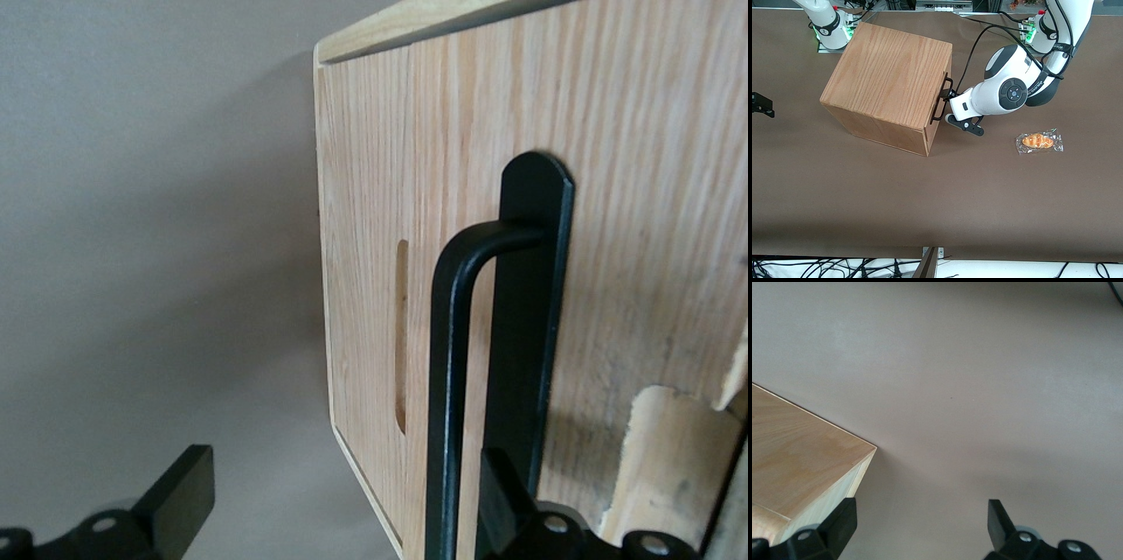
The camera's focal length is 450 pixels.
how much farther is the spot at pixel column 254, row 348 compared to the spot at pixel column 727, row 284 -> 29.4 centimetres
Depth order question: does the spot at pixel column 588, row 363 come after the spot at pixel column 658, row 166 going away from the camera? -> yes
What depth does the camera see the black bar handle at column 450, row 386 at? -> 14.1 centimetres
